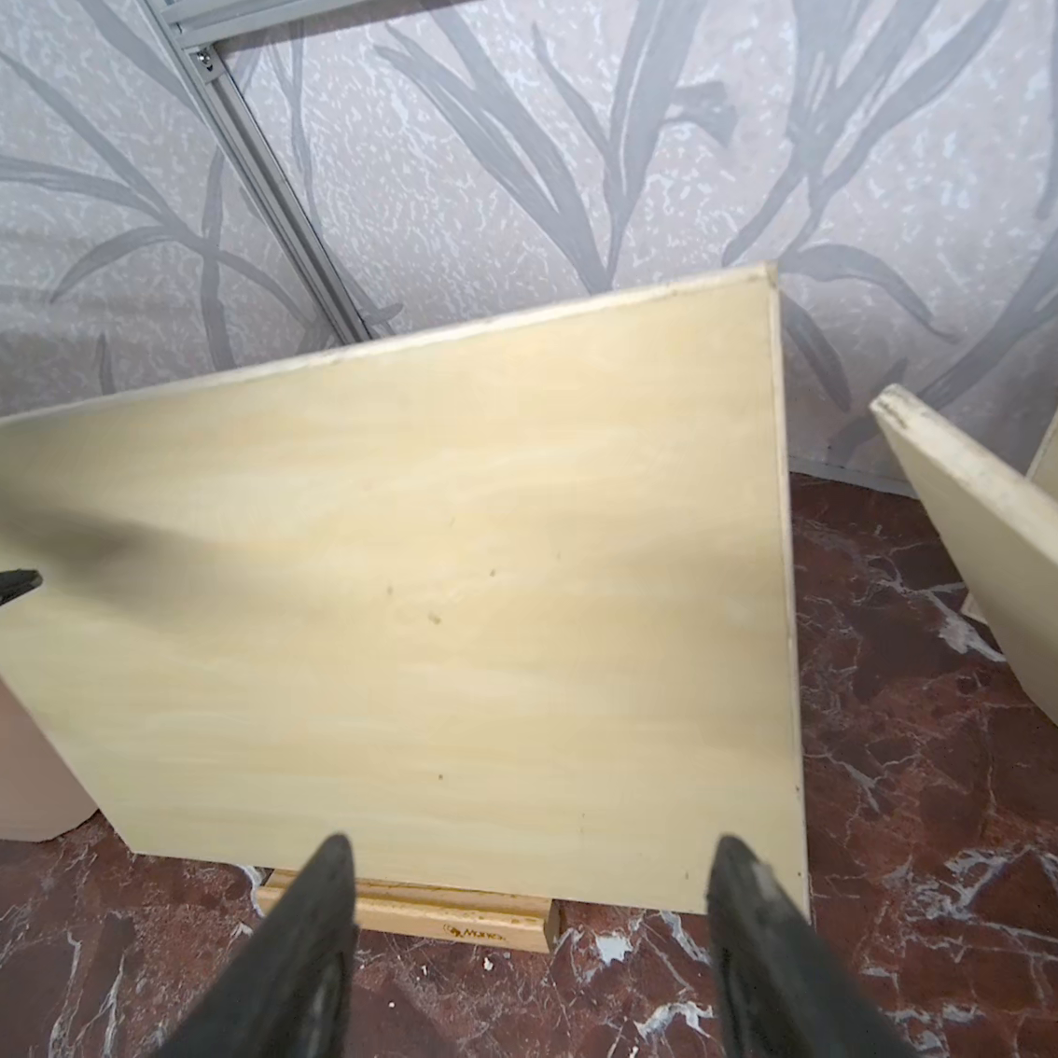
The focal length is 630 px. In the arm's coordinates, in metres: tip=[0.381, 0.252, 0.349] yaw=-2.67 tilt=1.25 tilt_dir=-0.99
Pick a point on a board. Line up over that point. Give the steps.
Board: pixel (412, 605)
Spot straight below the gripper: below the picture
Error right in the picture ≈ -0.072 m
Error up in the picture ≈ 0.112 m
Picture right, in the arm's axes = (cos(yaw), sin(yaw)) = (cos(-2.67), sin(-2.67)) = (-0.891, -0.454)
Picture up, in the arm's axes = (-sin(yaw), cos(yaw)) = (0.454, -0.891)
Move = error right * picture right + error up * picture up = -0.072 * (-0.891, -0.454) + 0.112 * (0.454, -0.891) = (0.115, -0.067) m
New position = tip + move = (0.381, 0.252) + (0.115, -0.067) = (0.496, 0.185) m
Length of the move = sqrt(0.115^2 + (-0.067)^2) = 0.133 m
Lined up before moving (within 0.02 m)? 0.133 >= 0.02, so no
